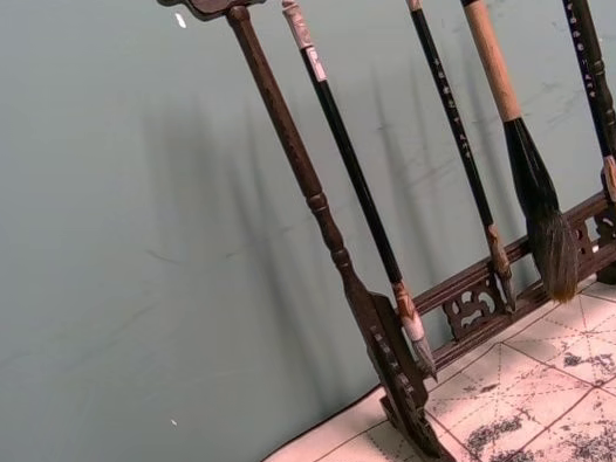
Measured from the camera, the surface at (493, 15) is 0.365 metres away.
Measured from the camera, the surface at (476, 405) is 0.251 metres away.
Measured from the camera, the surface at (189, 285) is 0.329 metres away.
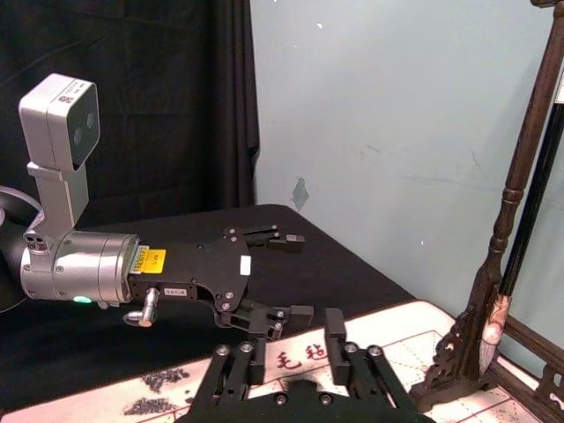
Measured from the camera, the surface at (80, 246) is 0.269 metres away.
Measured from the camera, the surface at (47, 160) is 0.195 metres away.
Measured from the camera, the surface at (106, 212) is 0.734 metres away.
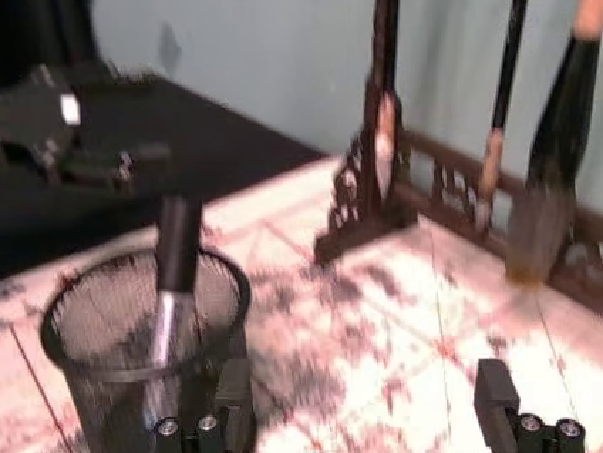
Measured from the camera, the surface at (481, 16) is 0.440 metres away.
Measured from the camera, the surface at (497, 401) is 0.150 metres away.
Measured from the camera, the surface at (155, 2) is 0.788 metres away.
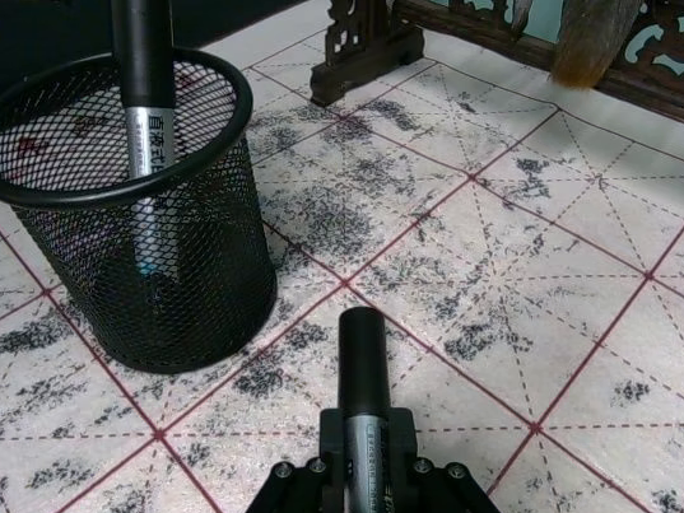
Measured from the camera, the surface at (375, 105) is 0.336 metres away.
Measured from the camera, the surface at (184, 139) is 0.206 metres away.
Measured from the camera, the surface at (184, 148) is 0.208 metres away.
